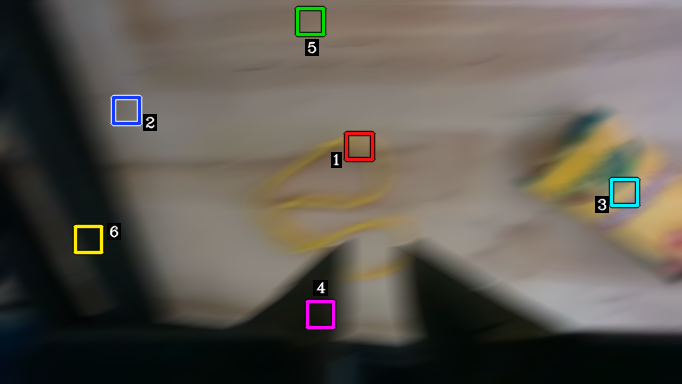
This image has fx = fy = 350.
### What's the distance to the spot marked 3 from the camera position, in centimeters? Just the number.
12.6

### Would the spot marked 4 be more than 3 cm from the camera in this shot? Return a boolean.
true

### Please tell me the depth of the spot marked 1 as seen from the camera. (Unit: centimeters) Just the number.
15.0

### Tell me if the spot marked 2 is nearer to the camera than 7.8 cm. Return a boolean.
false

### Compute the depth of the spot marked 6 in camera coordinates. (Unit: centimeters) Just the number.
17.6

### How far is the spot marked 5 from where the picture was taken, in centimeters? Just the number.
12.5

